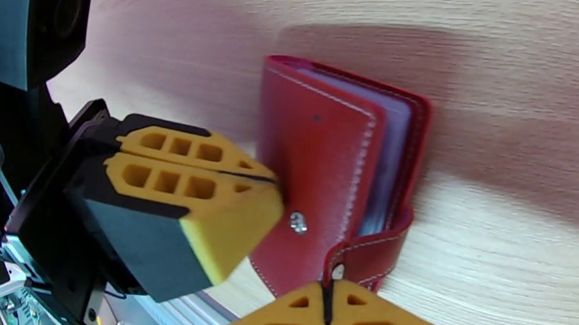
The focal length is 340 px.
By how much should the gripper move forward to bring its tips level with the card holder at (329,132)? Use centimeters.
4.3 cm
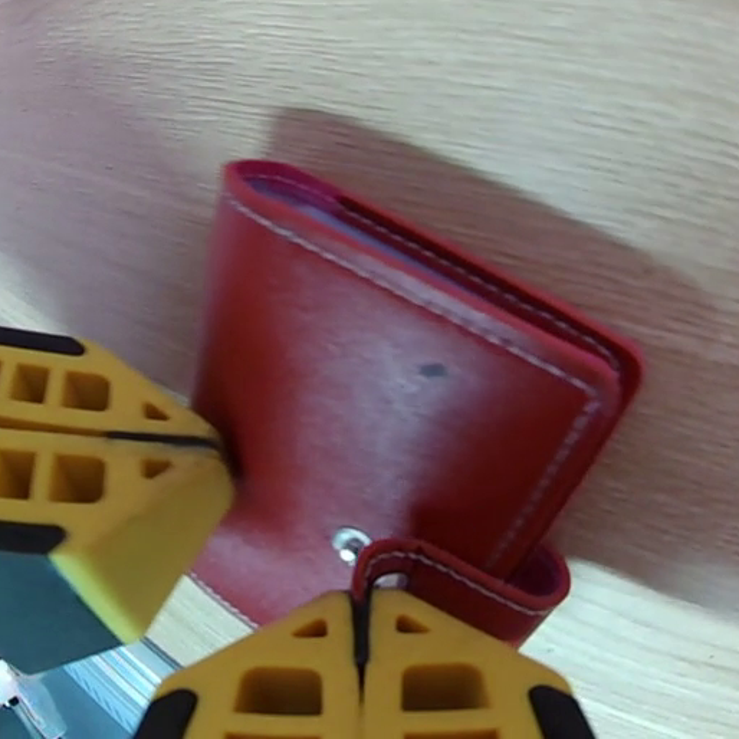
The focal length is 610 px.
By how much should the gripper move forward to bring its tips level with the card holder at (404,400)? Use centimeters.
1.4 cm
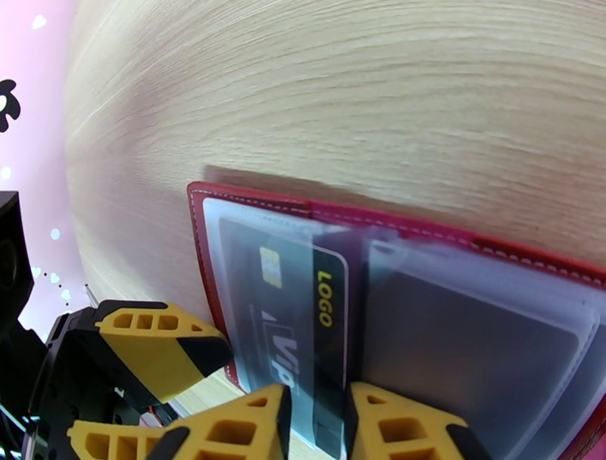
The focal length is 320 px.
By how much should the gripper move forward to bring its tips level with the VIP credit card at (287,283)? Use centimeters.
1.9 cm
